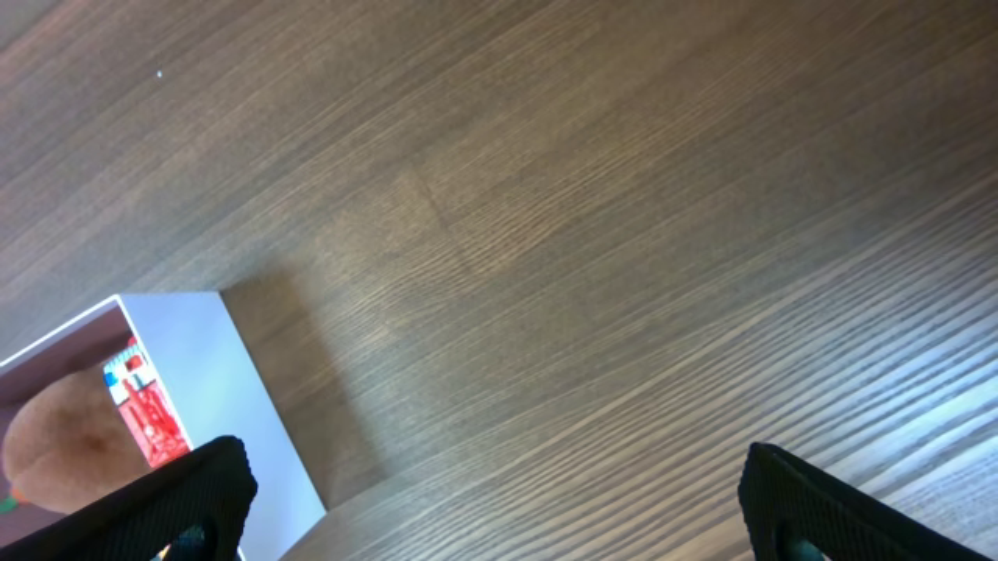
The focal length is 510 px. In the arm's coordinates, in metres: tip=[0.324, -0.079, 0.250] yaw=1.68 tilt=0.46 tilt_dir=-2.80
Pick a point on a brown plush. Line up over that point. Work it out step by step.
Brown plush: pixel (74, 458)
Spot straight below the gripper: (538, 335)
Offset right in the image ≈ -0.292 m
Offset up in the image ≈ -0.079 m
Image right, in the arm's axes = (cos(yaw), sin(yaw)) = (cos(1.68), sin(1.68)) = (-0.109, 0.994)
Image up, in the arm's axes = (-sin(yaw), cos(yaw)) = (-0.994, -0.109)
Move = offset right × image right + offset up × image up = -0.292 × (-0.109, 0.994) + (-0.079) × (-0.994, -0.109) = (0.110, -0.282) m
New position = tip + move = (0.324, -0.079) + (0.110, -0.282) = (0.434, -0.361) m
Distance to move = √(0.110² + (-0.282)²) = 0.303 m
Lined up to begin with (within 0.02 m)? 0.303 ≥ 0.02, so no
